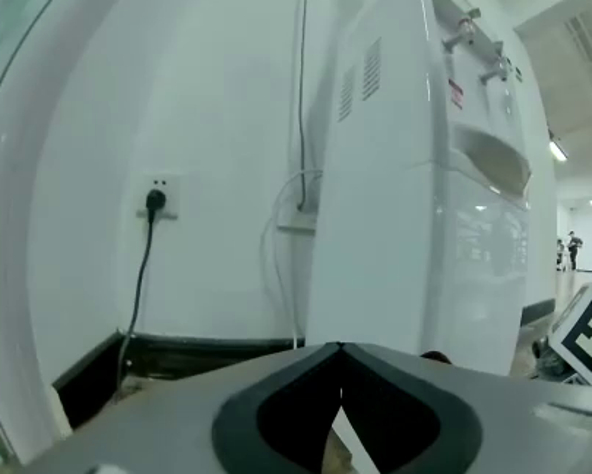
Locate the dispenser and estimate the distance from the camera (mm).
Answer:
<423, 204>, 183 millimeters
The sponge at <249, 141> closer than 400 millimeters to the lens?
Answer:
Sponge not visible
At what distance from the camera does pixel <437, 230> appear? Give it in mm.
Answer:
Approx. 174 millimeters
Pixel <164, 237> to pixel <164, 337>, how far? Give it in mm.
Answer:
Approx. 197 millimeters
